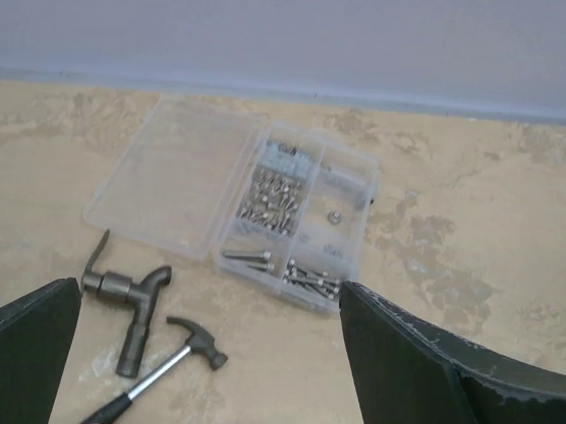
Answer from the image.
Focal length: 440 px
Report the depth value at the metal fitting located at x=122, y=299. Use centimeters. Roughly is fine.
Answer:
around 37 cm
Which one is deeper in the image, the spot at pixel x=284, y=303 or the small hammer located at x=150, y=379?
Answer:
the spot at pixel x=284, y=303
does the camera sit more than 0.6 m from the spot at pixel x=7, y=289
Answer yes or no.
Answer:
no
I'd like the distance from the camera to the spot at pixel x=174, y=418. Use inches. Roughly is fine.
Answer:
around 14 in
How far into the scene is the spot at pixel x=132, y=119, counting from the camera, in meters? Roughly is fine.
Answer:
around 0.51 m
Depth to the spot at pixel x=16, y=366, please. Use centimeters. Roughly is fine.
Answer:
around 10 cm
